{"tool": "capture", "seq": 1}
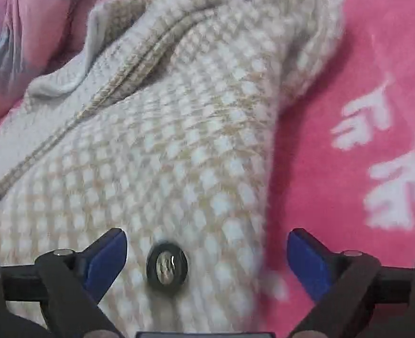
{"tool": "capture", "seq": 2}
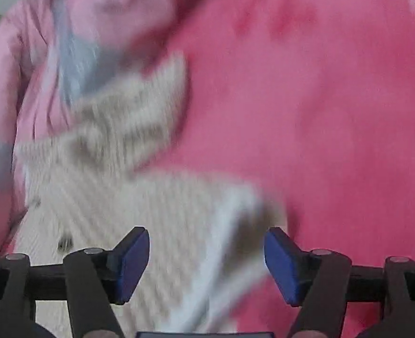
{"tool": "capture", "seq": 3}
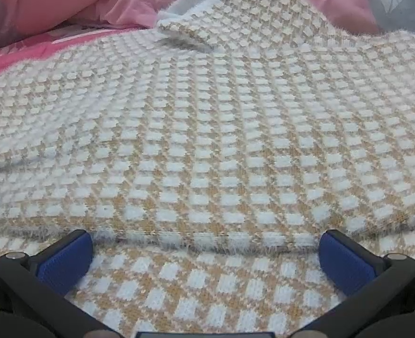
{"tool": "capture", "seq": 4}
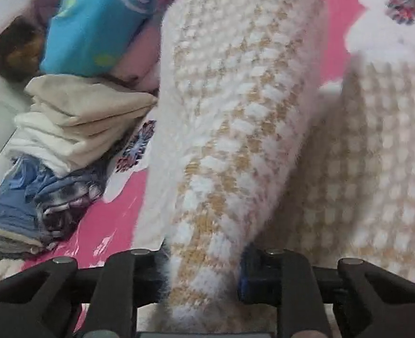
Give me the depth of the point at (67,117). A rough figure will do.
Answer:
0.70 metres
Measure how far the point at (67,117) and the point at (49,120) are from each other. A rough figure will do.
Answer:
0.05 metres
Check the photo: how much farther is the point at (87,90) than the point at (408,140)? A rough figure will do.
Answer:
0.64 metres
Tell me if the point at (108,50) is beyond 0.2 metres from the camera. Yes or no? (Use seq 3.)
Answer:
yes
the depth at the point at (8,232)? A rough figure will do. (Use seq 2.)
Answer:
0.82 metres
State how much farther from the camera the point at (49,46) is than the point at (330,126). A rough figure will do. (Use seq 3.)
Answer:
0.23 metres
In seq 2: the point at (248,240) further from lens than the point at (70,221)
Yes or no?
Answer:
no
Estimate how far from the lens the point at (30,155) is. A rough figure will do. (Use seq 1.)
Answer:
0.35 metres
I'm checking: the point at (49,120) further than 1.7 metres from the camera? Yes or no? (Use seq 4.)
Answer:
no
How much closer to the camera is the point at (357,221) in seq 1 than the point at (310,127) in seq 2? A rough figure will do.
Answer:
0.10 metres
